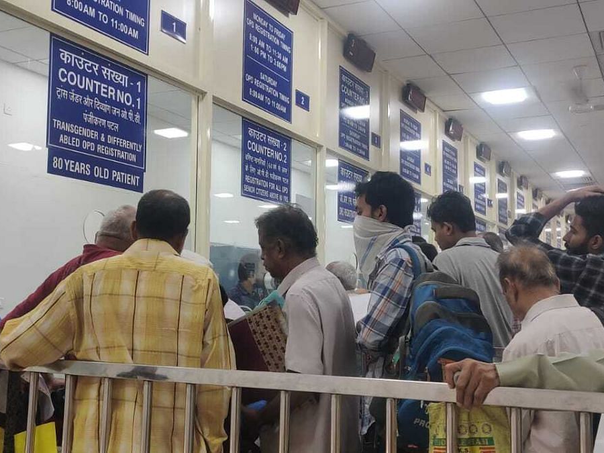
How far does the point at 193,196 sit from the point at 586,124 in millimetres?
5743

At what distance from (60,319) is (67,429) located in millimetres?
297

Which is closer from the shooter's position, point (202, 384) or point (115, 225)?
point (202, 384)

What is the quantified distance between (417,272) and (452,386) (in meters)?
0.88

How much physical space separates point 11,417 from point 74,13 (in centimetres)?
162

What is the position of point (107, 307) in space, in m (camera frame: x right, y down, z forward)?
(-0.54, 0.22, 1.73)

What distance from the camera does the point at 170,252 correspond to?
1826mm

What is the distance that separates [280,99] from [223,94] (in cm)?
66

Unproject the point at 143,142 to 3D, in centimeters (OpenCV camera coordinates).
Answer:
(-74, -39, 294)

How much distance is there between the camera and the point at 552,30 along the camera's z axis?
190 inches

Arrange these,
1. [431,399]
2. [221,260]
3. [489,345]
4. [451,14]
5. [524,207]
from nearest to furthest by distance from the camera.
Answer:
[431,399], [489,345], [221,260], [451,14], [524,207]

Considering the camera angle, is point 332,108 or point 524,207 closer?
point 332,108

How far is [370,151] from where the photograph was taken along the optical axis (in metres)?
5.49

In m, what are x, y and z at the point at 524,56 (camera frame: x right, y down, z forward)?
(1.92, -1.47, 5.37)

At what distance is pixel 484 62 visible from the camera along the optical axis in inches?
218

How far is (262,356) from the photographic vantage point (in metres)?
1.92

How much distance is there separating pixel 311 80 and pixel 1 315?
2.68 metres

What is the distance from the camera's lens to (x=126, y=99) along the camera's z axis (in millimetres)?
2900

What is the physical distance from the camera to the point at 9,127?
2642mm

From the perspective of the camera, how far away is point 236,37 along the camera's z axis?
12.3 feet

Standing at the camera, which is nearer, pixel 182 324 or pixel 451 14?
pixel 182 324

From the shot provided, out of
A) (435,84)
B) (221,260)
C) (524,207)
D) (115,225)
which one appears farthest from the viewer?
(524,207)

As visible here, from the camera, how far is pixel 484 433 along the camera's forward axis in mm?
1367
